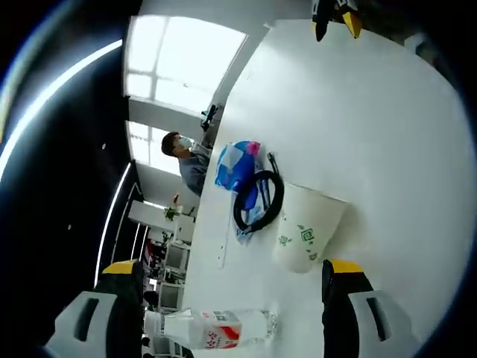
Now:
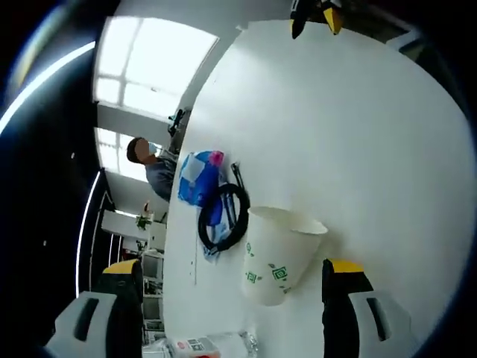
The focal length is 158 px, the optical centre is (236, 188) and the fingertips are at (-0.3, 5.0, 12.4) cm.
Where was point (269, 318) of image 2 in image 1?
[292, 294]
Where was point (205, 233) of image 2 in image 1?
[239, 215]
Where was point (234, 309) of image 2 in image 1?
[259, 288]
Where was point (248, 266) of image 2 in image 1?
[281, 231]
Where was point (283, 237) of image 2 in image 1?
[312, 200]
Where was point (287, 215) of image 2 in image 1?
[317, 192]
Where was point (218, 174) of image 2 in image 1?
[253, 163]
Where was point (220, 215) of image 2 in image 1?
[255, 199]
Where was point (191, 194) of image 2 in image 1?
[228, 180]
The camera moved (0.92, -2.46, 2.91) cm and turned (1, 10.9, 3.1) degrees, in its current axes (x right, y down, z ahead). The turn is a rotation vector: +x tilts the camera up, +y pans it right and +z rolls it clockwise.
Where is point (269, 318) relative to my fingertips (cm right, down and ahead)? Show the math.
In image 1: (292, 294)
Lens distortion: too large to triangulate
Depth by eye ≈ 15.2 cm
Right of the camera ≈ 4.4 cm
Down from the camera ≈ 17.2 cm
Offset = (right, down, depth) − fingertips = (4.4, 17.2, 15.2) − (-0.3, 5.0, 12.4) = (4.7, 12.2, 2.8) cm
Would the fingertips close on that exact spot? no
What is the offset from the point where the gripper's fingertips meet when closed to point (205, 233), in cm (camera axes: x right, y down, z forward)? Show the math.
In image 1: (239, 215)
Lens distortion: too large to triangulate
Depth by eye ≈ 31.2 cm
Right of the camera ≈ -6.4 cm
Down from the camera ≈ 9.2 cm
Offset = (right, down, depth) − fingertips = (-6.4, 9.2, 31.2) − (-0.3, 5.0, 12.4) = (-6.1, 4.2, 18.8) cm
Would the fingertips close on that exact spot? no
